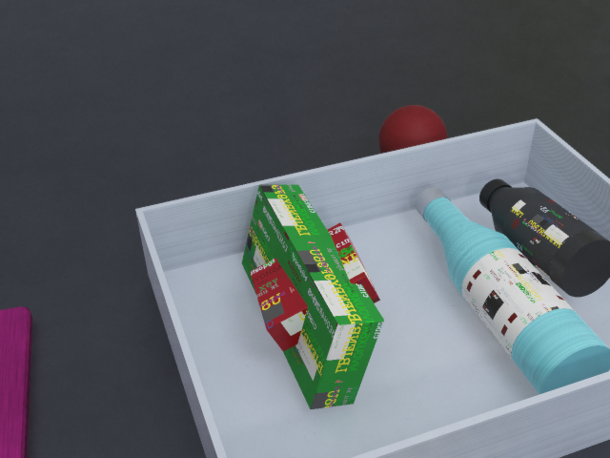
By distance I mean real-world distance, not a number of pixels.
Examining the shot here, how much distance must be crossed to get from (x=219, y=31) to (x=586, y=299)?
67.3 centimetres

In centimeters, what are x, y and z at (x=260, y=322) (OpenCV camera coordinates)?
(-3.7, 7.9, 65.2)

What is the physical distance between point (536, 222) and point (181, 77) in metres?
0.547

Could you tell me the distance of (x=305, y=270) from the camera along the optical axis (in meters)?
0.569

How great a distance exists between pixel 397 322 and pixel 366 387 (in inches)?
2.97

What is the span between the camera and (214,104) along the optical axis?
3.113 feet

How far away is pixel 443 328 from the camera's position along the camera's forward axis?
2.105 ft

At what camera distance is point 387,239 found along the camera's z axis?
2.411ft

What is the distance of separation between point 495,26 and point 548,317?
658 mm

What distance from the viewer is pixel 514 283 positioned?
0.597 meters

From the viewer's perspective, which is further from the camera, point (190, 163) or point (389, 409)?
point (190, 163)

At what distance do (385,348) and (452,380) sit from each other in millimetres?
59

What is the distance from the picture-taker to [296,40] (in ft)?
3.565

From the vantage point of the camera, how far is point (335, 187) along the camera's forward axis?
71.7cm

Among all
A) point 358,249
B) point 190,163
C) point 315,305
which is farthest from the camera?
point 190,163

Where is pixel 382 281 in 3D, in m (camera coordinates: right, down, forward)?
(0.069, 0.046, 0.689)

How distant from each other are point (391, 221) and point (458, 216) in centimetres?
8.7

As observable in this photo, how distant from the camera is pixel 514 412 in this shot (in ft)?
1.599

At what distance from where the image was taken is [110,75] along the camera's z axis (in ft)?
3.324

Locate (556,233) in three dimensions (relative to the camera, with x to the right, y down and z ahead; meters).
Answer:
(0.200, 0.003, 0.613)

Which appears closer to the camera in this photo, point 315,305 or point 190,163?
point 315,305

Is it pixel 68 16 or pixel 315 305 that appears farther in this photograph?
pixel 68 16

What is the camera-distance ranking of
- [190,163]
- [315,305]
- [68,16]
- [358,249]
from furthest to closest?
[68,16] → [190,163] → [358,249] → [315,305]
